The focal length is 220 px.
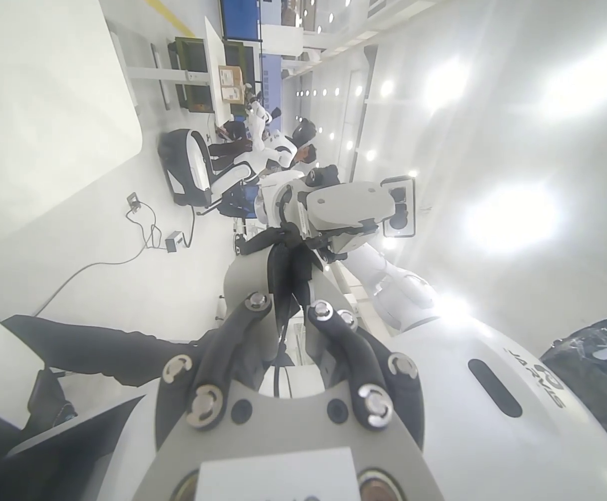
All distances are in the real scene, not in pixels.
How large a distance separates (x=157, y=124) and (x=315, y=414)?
255.2cm

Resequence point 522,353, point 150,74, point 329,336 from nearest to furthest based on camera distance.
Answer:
point 329,336 → point 522,353 → point 150,74

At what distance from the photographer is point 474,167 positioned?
3.787 m

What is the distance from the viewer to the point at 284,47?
5.100 metres

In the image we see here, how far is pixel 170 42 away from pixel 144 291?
2554 mm

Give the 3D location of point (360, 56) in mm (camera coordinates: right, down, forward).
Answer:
(1382, -4758, 5589)

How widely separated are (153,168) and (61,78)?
1.861 metres

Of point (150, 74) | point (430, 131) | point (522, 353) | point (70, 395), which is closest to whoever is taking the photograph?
point (522, 353)

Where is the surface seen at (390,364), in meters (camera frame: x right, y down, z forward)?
(0.028, 0.038, 0.074)

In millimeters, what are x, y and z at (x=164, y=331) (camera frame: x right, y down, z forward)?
(-1221, 713, 1889)

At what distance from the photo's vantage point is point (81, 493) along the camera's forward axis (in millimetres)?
376

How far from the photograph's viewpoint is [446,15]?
393.5 cm

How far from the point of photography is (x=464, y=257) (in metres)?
4.085

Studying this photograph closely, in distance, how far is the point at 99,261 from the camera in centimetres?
119.0

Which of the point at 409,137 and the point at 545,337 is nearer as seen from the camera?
the point at 545,337

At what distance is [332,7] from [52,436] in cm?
781.4

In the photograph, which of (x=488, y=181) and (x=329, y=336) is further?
(x=488, y=181)

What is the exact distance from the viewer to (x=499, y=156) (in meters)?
3.464

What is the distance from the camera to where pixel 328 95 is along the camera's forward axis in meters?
6.533

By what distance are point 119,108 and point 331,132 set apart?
7.319m

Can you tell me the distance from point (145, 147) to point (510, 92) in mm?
4687

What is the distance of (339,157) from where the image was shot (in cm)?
663.0

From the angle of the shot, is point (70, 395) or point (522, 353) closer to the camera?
point (522, 353)
